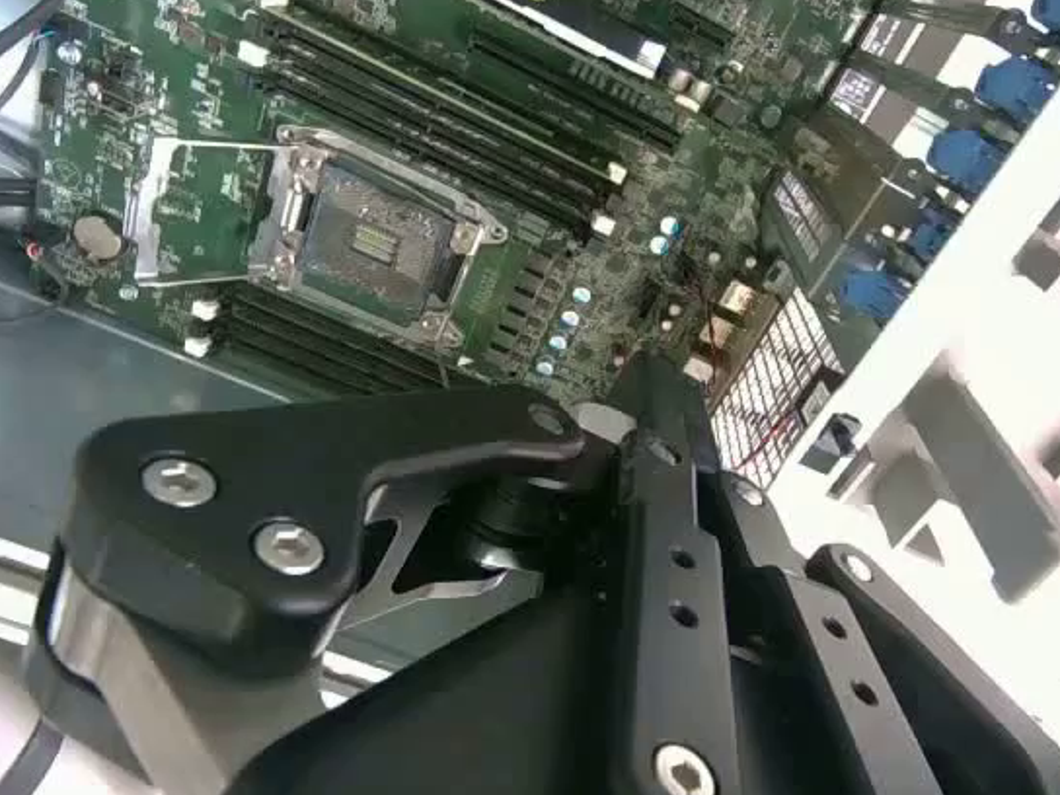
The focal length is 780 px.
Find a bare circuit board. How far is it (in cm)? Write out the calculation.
Location: (347, 184)
Opposite edges: (41, 189), (766, 189)
Apparent size = 766 - 41 = 725 px
Actual size ≈ 31.8 cm
Distance = focal length · actual size / apparent size = 780 · 31.8 / 725 = 34.2 cm
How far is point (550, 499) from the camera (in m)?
0.115
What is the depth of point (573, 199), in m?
0.330
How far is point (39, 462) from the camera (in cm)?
28.7
